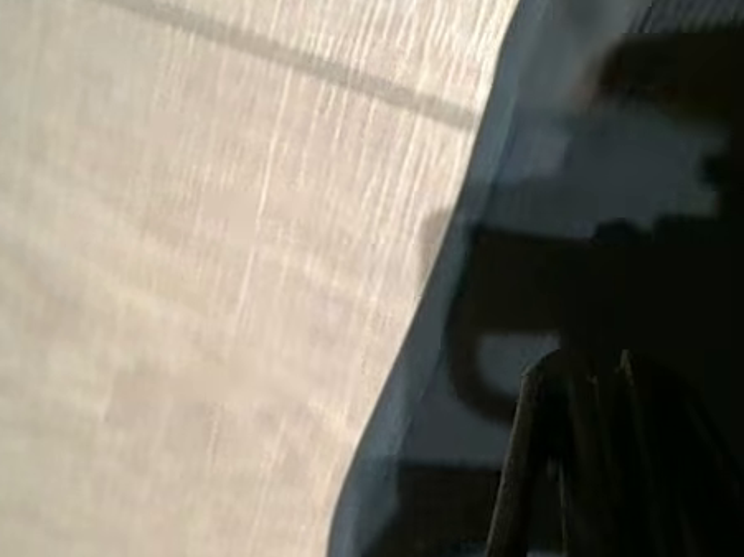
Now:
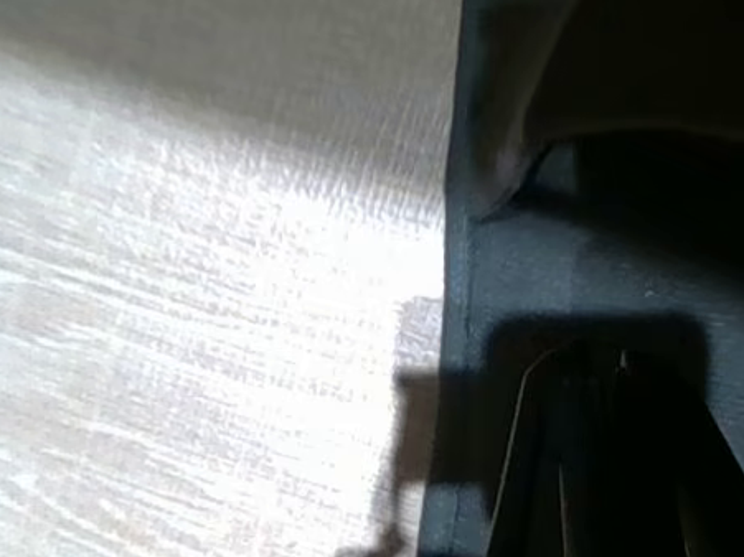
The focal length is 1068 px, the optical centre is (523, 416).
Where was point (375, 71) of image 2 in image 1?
out of view
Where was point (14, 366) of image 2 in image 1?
out of view
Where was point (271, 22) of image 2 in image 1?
out of view
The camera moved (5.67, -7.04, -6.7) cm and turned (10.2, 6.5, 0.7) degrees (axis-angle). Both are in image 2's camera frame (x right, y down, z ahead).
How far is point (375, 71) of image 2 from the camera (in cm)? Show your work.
In image 1: out of view, so can't triangulate
Depth ~ 22.2 cm
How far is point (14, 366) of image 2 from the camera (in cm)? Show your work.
In image 1: out of view, so can't triangulate
Depth ~ 24.3 cm
